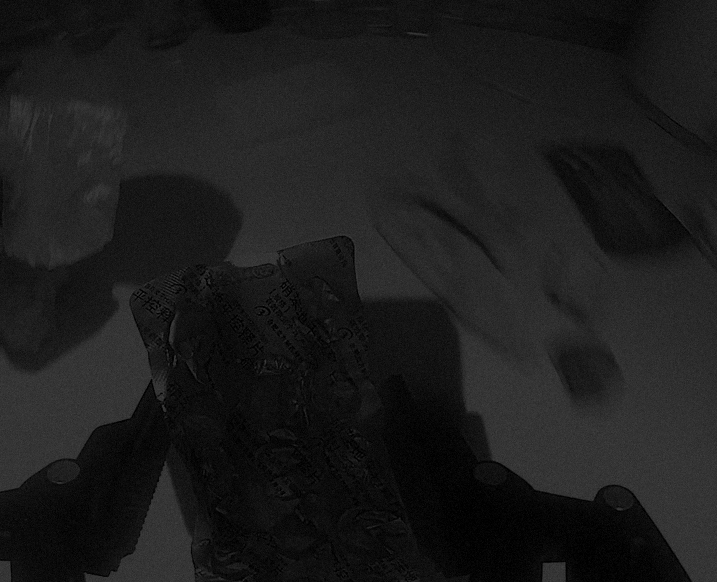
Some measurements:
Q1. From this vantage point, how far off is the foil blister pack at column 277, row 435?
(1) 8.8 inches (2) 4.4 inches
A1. (2) 4.4 inches

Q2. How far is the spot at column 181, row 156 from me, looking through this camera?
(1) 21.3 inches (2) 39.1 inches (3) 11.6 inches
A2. (3) 11.6 inches

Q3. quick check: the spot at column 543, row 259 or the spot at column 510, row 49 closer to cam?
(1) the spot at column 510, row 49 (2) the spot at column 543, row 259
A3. (2) the spot at column 543, row 259

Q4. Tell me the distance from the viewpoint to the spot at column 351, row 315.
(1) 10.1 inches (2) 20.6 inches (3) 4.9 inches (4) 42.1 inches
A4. (3) 4.9 inches

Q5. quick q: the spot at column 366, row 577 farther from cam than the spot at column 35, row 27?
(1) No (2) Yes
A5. (1) No

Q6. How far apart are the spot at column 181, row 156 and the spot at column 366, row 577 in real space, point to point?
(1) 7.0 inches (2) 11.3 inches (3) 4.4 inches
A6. (2) 11.3 inches

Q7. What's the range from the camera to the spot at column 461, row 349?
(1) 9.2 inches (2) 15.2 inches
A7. (1) 9.2 inches

